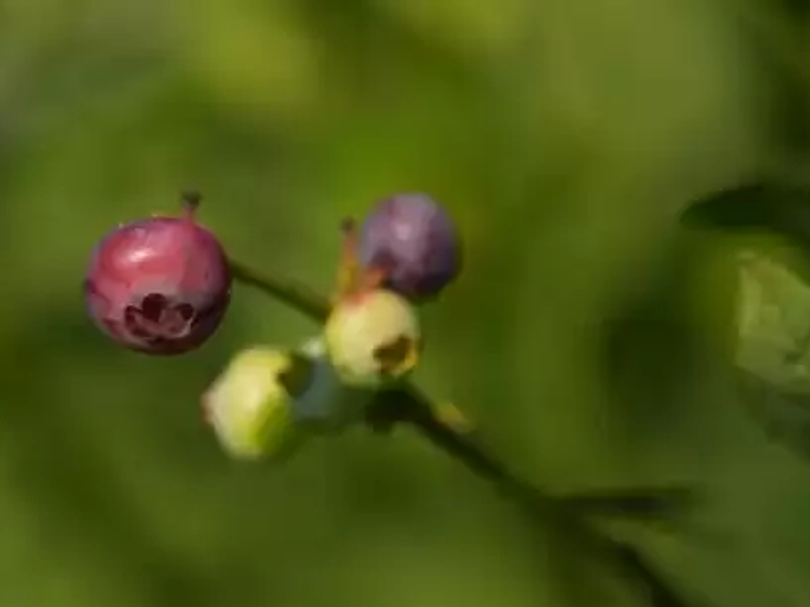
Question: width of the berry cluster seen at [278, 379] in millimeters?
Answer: 29 millimetres wide.

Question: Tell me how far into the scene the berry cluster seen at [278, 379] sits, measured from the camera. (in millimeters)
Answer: Somewhere near 220 millimetres.

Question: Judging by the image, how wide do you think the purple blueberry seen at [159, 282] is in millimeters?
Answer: About 12 millimetres, judging by the image.

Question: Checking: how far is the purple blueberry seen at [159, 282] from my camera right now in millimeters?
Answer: That's 216 millimetres.

